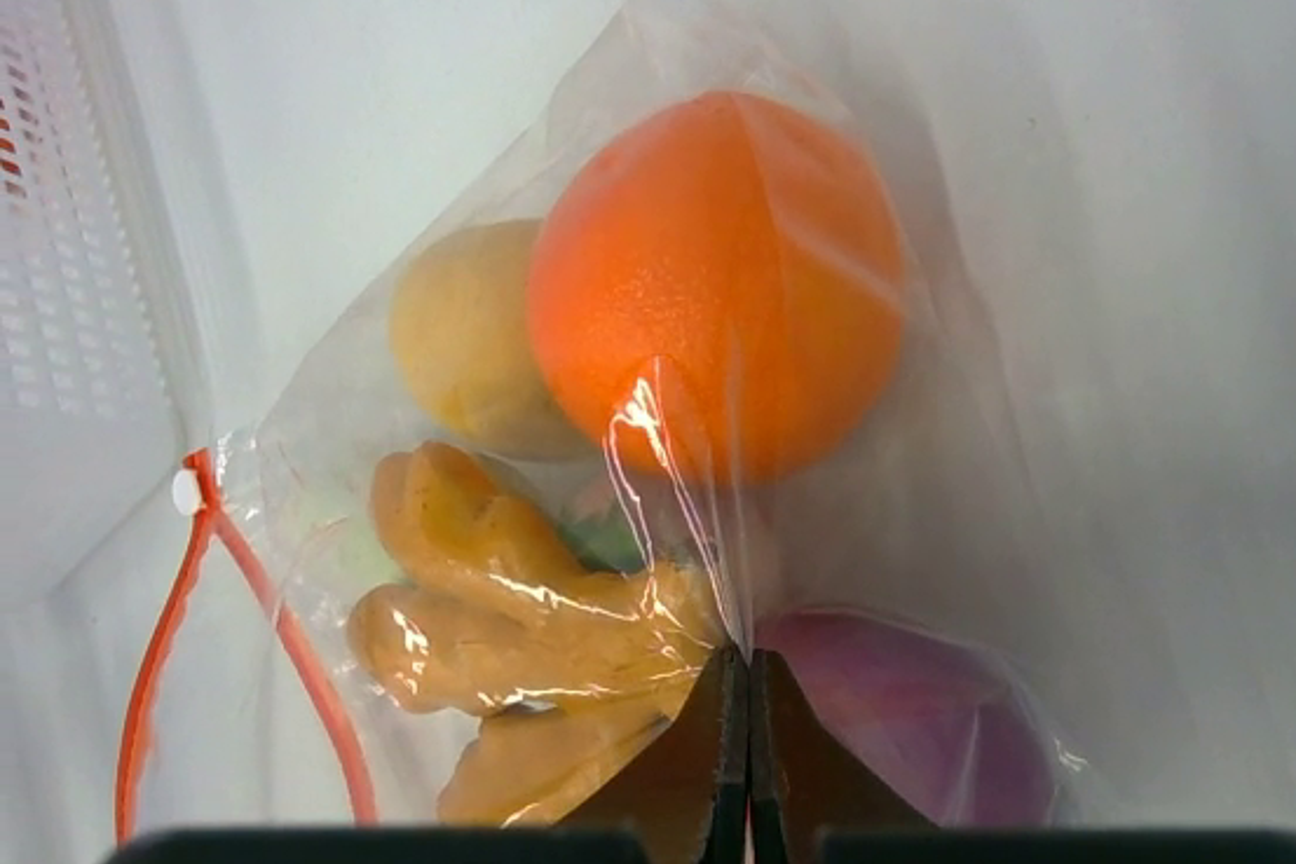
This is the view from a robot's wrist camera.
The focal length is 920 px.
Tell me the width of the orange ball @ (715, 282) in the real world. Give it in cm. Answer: 7.0
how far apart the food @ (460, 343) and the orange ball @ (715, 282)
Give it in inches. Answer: 3.1
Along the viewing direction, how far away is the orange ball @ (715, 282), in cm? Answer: 15.3
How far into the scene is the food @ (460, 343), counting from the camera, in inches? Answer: 8.1
